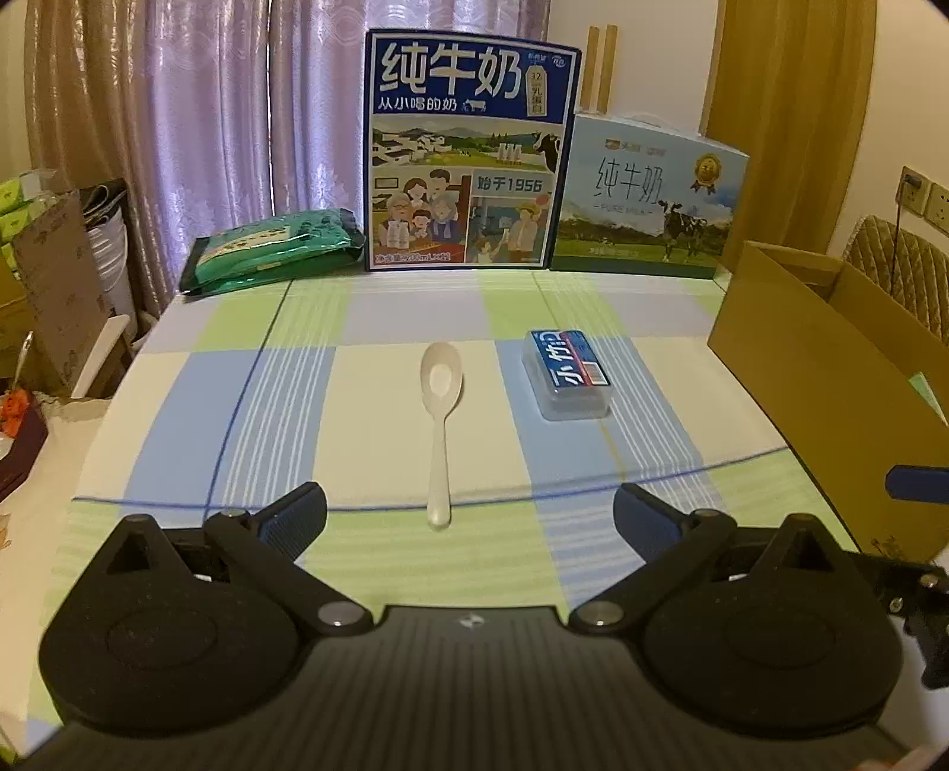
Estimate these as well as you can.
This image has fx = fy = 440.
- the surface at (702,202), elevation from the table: 12.0 cm.
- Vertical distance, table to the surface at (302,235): 5.1 cm.
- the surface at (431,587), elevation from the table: 0.0 cm.
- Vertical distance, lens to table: 23.7 cm.
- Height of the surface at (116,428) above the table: 0.0 cm.
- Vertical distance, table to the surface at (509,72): 23.7 cm.
